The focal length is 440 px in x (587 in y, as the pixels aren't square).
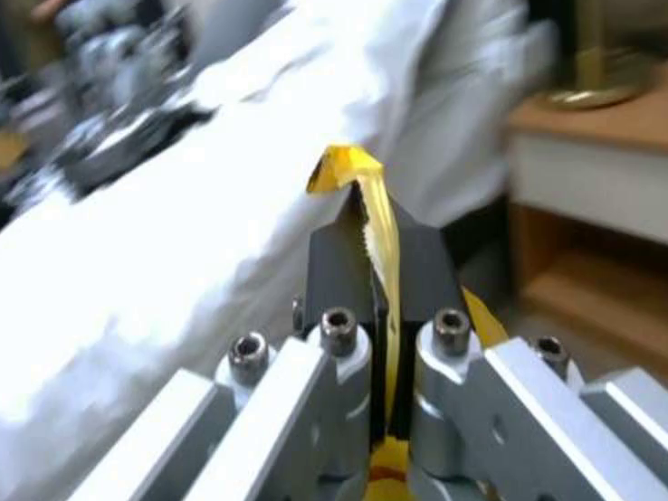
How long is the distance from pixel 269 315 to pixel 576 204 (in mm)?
689

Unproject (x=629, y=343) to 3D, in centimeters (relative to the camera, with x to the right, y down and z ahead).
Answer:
(66.3, 15.6, 98.0)

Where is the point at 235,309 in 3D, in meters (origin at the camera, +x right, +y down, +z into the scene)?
(-0.154, 0.069, 0.699)

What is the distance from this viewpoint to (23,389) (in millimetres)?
643

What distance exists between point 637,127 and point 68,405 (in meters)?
1.038

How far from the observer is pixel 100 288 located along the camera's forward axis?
0.726 m

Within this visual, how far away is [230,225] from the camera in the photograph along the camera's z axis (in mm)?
727

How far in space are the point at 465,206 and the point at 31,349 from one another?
0.830m

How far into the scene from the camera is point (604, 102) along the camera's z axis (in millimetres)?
898

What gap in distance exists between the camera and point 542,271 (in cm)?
116.1

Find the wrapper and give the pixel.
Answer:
[379, 218]

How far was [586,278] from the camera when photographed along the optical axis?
1124 millimetres

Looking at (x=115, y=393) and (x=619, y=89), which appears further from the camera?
(x=619, y=89)

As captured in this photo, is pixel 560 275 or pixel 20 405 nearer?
pixel 20 405

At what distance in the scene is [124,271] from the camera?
73.1 centimetres

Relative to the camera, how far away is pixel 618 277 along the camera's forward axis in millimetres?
1088

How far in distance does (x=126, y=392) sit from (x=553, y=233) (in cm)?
102.6

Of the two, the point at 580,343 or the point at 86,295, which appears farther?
the point at 580,343
